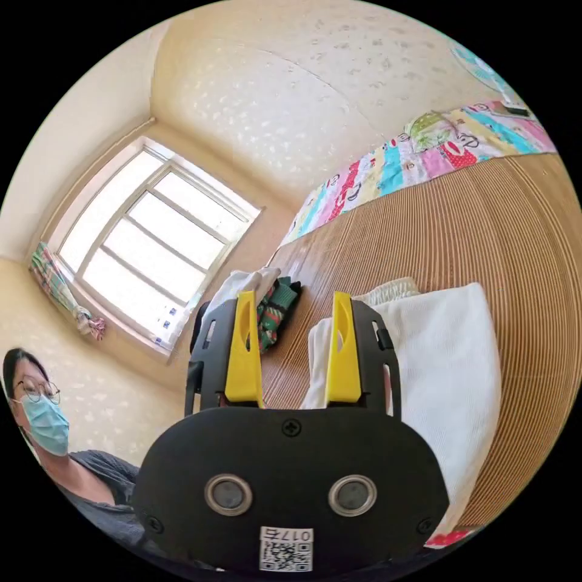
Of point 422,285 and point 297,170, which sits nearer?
point 422,285

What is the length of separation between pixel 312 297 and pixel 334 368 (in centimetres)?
50.4

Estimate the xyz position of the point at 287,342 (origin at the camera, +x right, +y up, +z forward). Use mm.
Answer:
(-17, -145, 540)

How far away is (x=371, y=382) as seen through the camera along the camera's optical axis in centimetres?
6.2

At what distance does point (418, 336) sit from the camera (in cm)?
22.3

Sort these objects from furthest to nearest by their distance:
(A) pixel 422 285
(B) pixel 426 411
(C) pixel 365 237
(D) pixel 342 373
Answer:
(C) pixel 365 237, (A) pixel 422 285, (B) pixel 426 411, (D) pixel 342 373

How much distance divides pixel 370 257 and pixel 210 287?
150.7 cm

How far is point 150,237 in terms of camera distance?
1377mm

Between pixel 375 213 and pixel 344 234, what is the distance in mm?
149

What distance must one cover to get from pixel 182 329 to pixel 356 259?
5.249 ft

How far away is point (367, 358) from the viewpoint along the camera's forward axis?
0.072 meters

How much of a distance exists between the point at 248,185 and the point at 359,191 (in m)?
1.490

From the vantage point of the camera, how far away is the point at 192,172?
59.36 inches

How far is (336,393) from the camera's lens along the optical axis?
2.38 inches

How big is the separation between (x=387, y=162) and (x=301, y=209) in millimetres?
912

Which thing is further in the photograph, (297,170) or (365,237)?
(297,170)

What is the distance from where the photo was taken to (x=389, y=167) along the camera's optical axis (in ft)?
2.014

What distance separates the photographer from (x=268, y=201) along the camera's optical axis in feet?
5.846

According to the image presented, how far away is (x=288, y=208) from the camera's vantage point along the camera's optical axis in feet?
6.129

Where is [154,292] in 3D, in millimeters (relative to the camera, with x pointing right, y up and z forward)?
(-1381, 49, 1382)

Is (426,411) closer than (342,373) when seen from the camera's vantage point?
No

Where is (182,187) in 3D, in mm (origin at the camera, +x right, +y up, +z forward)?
(-1317, 1317, 1525)

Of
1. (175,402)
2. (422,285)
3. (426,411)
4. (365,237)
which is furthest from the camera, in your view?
(175,402)
